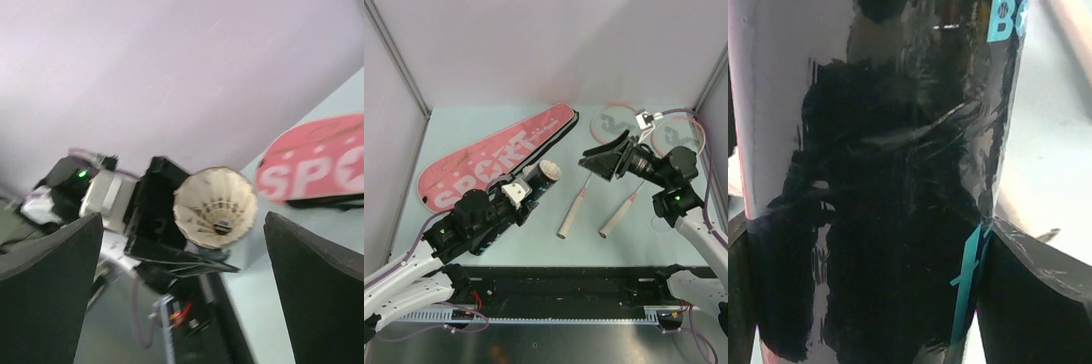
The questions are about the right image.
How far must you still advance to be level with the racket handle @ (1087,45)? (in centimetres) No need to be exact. roughly 25 cm
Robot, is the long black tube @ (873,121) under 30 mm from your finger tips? no
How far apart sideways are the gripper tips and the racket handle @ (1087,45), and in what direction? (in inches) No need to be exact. 8 in right
